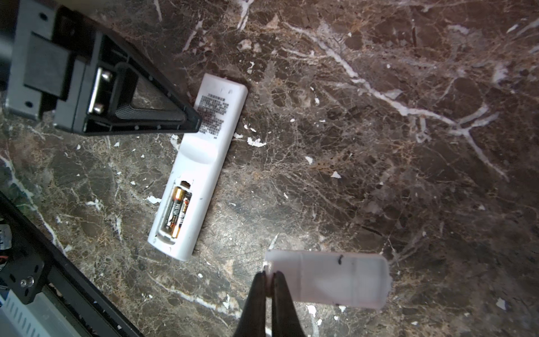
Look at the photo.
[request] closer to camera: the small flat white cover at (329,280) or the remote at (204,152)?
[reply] small flat white cover
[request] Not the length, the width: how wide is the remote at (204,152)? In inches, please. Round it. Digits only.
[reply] 2
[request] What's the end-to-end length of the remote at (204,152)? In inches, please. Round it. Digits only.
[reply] 7
